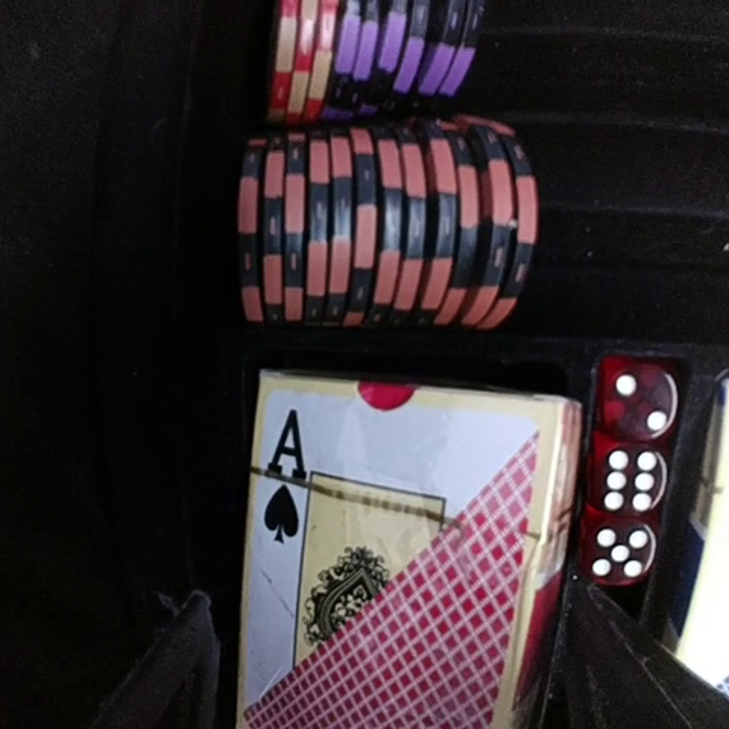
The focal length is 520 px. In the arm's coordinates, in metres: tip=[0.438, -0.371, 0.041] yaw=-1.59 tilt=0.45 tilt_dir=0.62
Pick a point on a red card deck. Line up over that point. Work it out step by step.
Red card deck: pixel (407, 549)
Where the gripper would land: (390, 619)
Offset right in the image: about 0.004 m
Offset up in the image: about 0.018 m
Image right, in the arm's axes = (cos(yaw), sin(yaw)) = (cos(-1.59), sin(-1.59)) = (-0.019, -1.000)
Image up, in the arm's axes = (-sin(yaw), cos(yaw)) = (1.000, -0.019)
Move = offset right * image right + offset up * image up = 0.004 * (-0.019, -1.000) + 0.018 * (1.000, -0.019) = (0.018, -0.004) m
Target = tip + move = (0.438, -0.371) + (0.018, -0.004) = (0.456, -0.375) m
Distance to move = sqrt(0.018^2 + (-0.004)^2) = 0.018 m
Already lined up (within 0.02 m)? 0.018 < 0.02, so yes
